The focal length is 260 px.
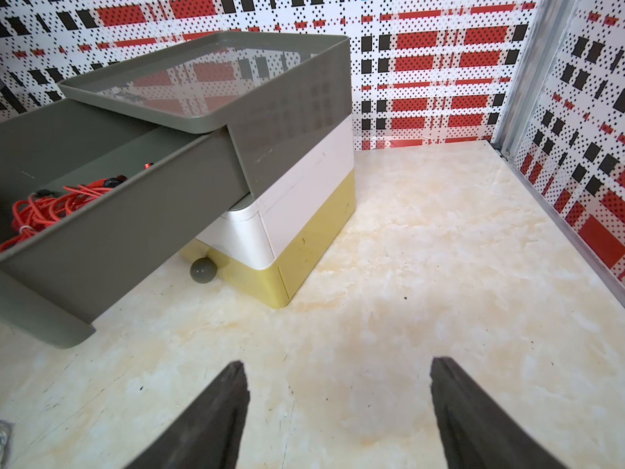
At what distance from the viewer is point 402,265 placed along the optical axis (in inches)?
13.61

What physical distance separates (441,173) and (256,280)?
1.260ft

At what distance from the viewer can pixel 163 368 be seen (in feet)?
0.989

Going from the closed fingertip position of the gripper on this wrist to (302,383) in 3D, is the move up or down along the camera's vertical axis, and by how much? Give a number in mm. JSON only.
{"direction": "down", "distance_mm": 91}

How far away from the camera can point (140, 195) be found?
16.3cm

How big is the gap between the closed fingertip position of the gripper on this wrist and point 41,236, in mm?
150

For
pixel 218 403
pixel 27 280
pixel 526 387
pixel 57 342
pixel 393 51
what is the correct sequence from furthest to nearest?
1. pixel 393 51
2. pixel 526 387
3. pixel 57 342
4. pixel 27 280
5. pixel 218 403

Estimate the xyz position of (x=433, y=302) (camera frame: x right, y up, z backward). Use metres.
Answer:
(0.145, -0.076, -0.304)

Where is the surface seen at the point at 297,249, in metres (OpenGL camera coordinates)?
(-0.016, -0.015, -0.306)

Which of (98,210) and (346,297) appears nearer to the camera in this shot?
(98,210)

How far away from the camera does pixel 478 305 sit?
293 mm

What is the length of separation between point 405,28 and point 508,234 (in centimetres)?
35.1

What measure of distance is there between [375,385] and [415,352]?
5.3 cm

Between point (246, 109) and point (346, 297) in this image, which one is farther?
point (346, 297)

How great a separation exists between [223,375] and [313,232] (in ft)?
0.796

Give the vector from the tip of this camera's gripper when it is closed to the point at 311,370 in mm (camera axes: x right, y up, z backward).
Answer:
(-10, -82, -179)

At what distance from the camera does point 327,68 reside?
254 mm

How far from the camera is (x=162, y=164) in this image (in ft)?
0.545

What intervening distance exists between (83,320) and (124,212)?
0.061 meters

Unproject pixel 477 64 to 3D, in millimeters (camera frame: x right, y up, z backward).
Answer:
(299, 286, -444)

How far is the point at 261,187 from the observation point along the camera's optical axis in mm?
228

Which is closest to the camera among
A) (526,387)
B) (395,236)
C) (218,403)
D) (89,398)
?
(218,403)

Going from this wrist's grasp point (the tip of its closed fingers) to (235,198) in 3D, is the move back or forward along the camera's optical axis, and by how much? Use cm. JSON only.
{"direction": "forward", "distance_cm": 11.9}

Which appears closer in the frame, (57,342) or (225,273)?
(57,342)

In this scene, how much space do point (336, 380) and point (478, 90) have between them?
0.533 m

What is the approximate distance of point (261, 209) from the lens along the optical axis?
0.236 metres

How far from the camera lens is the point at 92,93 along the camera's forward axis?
234 mm
